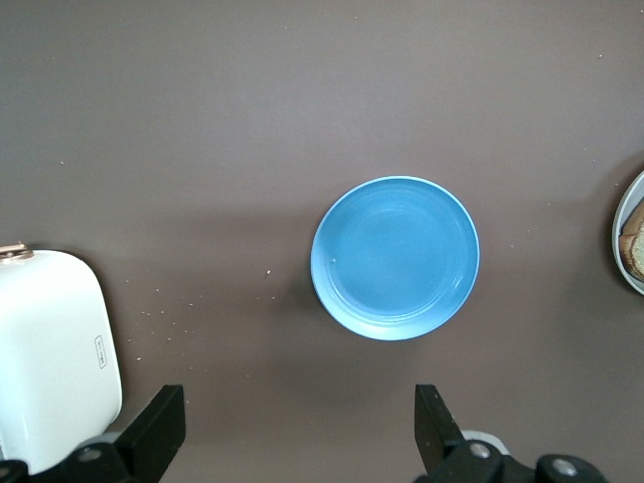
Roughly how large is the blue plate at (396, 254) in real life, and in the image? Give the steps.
Real size ≈ 19.8 cm
Edge pixels: (311, 258), (479, 258)
Size in the image = 479 - 311 = 168 px
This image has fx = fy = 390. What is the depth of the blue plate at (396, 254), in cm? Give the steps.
Depth = focal length * real size / size in the image = 390 * 19.8 / 168 = 46.0 cm
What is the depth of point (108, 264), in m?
0.458
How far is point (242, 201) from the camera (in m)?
0.452
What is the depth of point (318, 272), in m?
0.460
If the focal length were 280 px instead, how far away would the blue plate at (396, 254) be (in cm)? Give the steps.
Depth = focal length * real size / size in the image = 280 * 19.8 / 168 = 33.0 cm
